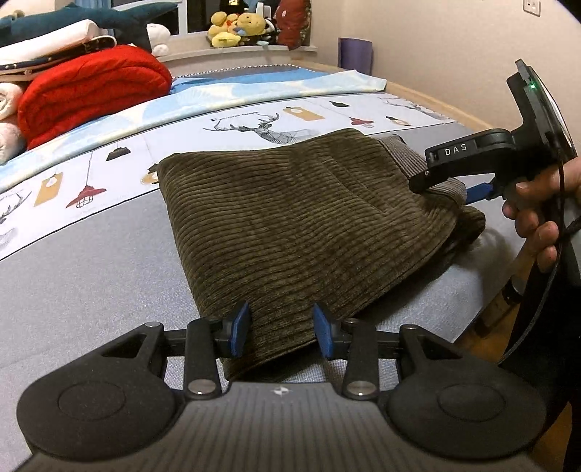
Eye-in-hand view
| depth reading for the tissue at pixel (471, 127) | Not in the image. |
| camera distance difference point (55, 271) vs point (138, 407) | 20 cm. |
| estimated 3D distance, point (450, 287) to the grey bed cover at pixel (72, 291) | 41 cm. |
| the red blanket at pixel (90, 90) vs point (99, 340) depth delta | 42 cm. |
